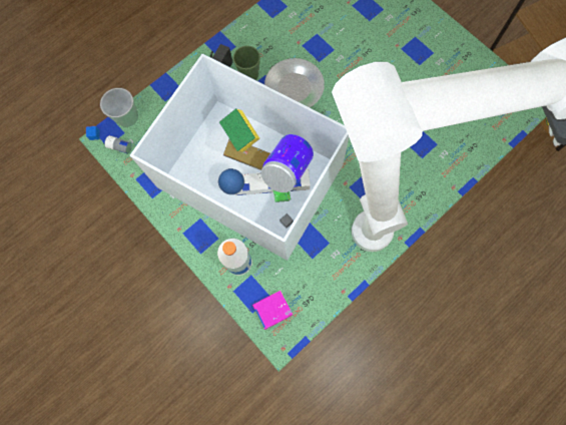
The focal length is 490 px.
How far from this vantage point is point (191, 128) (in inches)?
52.05

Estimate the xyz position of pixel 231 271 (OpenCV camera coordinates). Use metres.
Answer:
(-0.122, 0.141, 1.188)

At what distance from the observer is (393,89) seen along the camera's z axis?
0.55m

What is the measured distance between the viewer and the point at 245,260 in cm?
114.7

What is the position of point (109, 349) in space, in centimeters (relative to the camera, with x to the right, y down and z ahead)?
(-63.7, 50.3, 183.2)

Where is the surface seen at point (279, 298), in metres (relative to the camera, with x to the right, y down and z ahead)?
(-0.007, 0.209, 1.203)

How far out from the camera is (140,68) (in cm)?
215.4

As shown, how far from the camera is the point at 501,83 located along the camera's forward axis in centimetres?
60.5

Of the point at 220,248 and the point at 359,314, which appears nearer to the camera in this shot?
the point at 220,248

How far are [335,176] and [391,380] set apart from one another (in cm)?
87.7

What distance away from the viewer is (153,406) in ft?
5.81

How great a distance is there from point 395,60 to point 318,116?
1.382 feet

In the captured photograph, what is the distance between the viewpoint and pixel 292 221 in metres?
1.25

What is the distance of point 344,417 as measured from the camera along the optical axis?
5.700 ft

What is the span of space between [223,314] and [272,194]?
722mm

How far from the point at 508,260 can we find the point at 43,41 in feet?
7.12

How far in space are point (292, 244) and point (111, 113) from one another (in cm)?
62.2

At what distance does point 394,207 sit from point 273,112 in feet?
1.48

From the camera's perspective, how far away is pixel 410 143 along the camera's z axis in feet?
1.91
